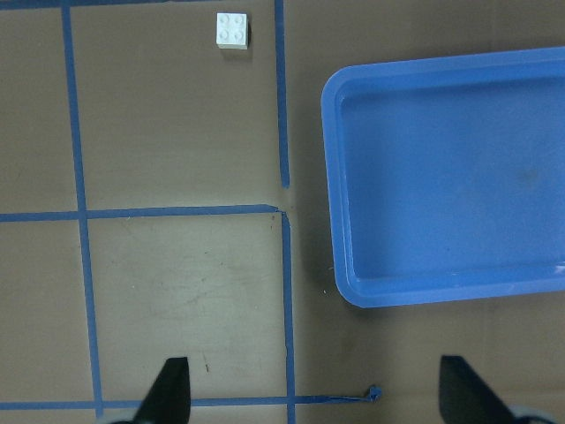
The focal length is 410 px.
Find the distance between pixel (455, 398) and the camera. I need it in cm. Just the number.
13.2
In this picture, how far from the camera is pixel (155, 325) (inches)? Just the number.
19.7
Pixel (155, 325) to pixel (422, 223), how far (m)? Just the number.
0.343
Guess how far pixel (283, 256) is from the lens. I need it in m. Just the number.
0.489
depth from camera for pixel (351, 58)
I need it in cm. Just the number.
46.5
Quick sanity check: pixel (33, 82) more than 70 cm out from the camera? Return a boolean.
False
